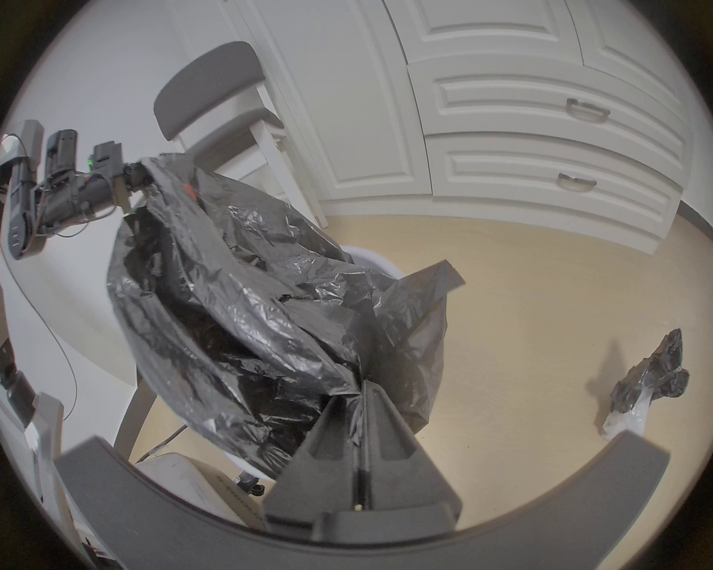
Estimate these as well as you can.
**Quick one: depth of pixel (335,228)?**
The camera is 753 mm from pixel (335,228).

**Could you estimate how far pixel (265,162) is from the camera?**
Its depth is about 276 mm.

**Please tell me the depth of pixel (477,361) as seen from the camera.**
Close to 294 mm.

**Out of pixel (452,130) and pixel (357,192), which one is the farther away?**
It's pixel (357,192).

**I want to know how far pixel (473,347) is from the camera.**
Estimated at 312 mm.

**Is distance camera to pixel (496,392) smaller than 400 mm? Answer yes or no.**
yes

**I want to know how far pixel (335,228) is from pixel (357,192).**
About 166 mm apart.

